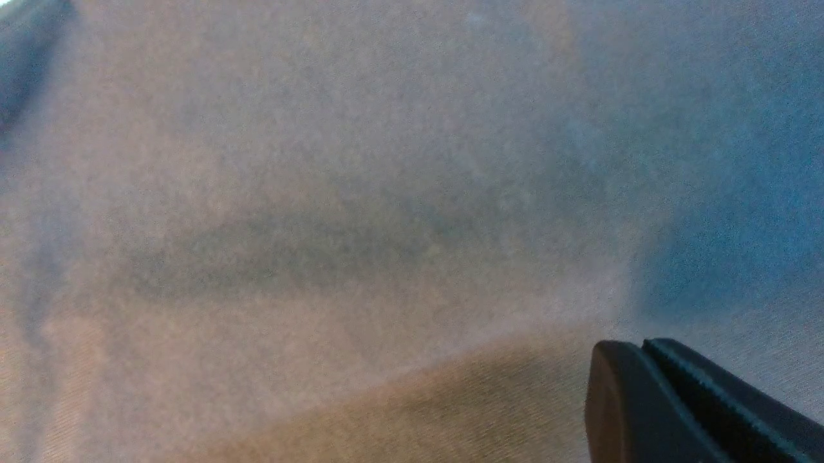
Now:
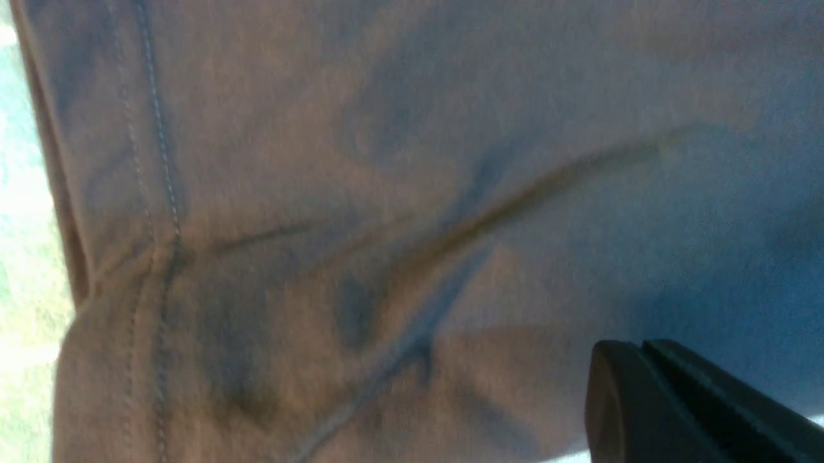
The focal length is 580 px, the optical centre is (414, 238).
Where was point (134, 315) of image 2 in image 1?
out of view
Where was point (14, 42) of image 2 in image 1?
out of view
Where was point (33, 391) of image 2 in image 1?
out of view
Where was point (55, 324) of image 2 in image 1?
out of view
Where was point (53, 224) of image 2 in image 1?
out of view
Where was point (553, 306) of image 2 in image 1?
out of view
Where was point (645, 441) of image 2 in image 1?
on the gripper
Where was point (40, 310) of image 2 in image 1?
out of view
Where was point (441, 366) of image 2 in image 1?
out of view
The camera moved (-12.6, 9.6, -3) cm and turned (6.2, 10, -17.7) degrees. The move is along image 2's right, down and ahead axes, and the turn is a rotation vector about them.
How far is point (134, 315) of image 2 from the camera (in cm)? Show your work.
In image 1: out of view, so can't triangulate
Depth by eye ≈ 14.0 cm
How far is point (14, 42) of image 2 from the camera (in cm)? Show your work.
In image 1: out of view, so can't triangulate
Depth by eye ≈ 13.2 cm
